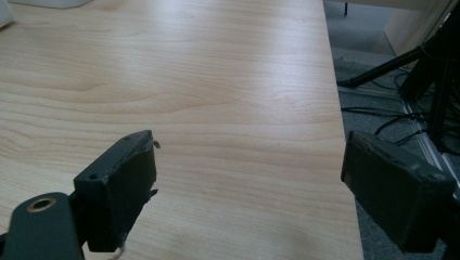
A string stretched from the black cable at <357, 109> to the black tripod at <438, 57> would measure 363 millimetres.
